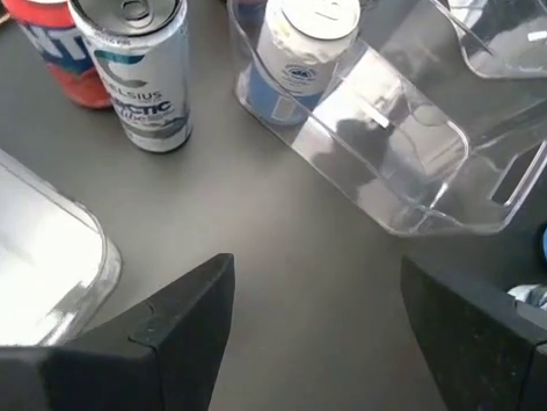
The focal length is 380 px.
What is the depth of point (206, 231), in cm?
32.4
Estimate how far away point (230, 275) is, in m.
0.10
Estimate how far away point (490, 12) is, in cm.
45.2
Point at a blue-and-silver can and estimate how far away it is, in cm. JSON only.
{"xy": [311, 21], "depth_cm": 24.2}
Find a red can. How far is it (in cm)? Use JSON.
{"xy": [37, 9], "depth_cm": 21.3}
